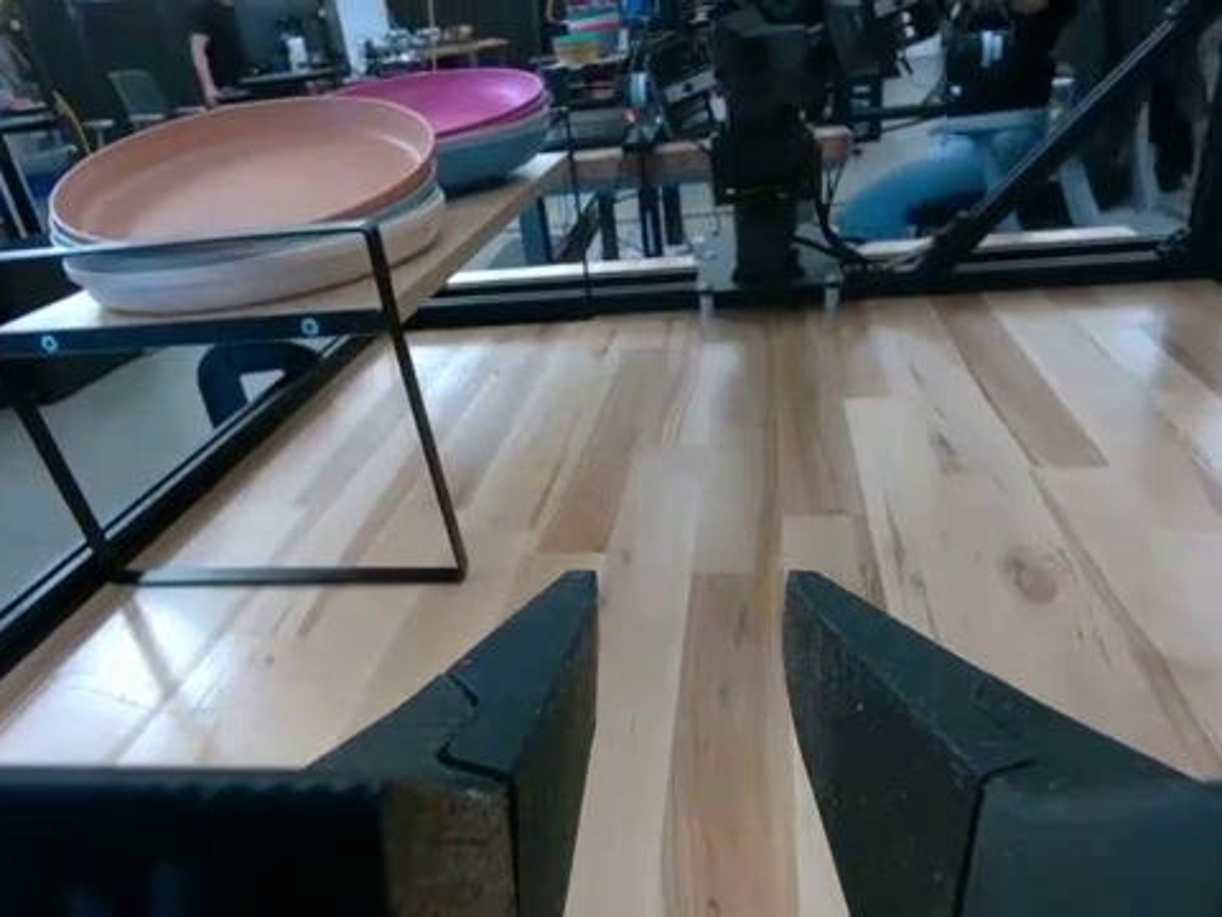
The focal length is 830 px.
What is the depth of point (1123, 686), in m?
0.305
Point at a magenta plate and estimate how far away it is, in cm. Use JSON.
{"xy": [510, 90], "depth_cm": 59.8}
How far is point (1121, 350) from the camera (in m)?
0.575
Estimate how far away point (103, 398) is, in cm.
316.4
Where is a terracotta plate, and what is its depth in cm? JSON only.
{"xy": [296, 161], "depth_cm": 44.9}
